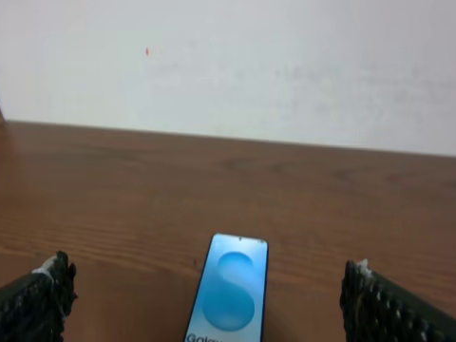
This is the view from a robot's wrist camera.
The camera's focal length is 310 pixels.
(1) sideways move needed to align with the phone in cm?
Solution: About 1.9cm to the right.
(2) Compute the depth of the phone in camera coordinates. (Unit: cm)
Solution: Estimated at 32.2cm.
